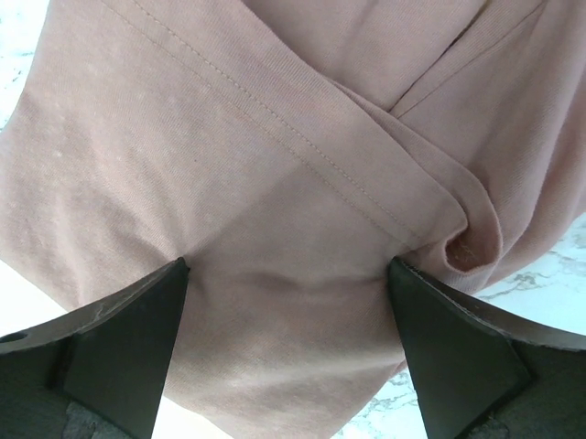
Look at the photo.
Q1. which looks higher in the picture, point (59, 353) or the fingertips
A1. The fingertips

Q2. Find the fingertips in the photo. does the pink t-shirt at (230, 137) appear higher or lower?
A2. Higher

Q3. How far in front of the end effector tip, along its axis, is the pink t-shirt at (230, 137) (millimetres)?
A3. 24 millimeters

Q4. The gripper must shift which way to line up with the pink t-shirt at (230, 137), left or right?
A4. Left

